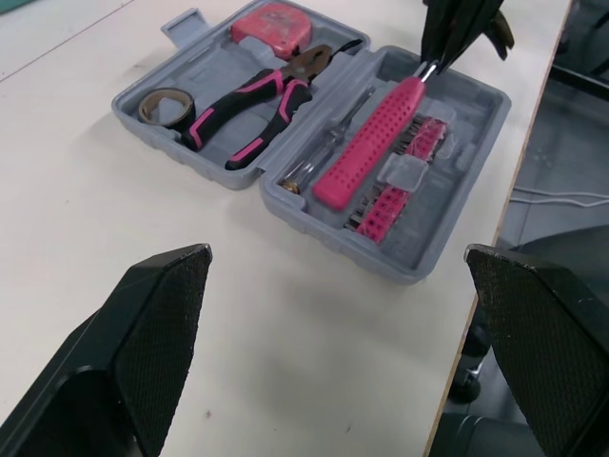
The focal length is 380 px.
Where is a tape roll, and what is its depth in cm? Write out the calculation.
Location: (160, 102)
Edges: (141, 101), (194, 114)
Size in the image = sqrt((194 - 141)**2 + (114 - 101)**2) = 55 px
Physical size ~ 4.1 cm
Depth = focal length * physical size / size in the image = 380 * 4.1 / 55 = 28.3 cm
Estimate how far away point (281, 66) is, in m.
0.314
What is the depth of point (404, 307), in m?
0.221
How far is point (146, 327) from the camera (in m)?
0.065
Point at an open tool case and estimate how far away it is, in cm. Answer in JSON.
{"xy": [186, 21], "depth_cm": 30.7}
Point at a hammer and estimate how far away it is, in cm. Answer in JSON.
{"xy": [376, 134], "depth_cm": 26.0}
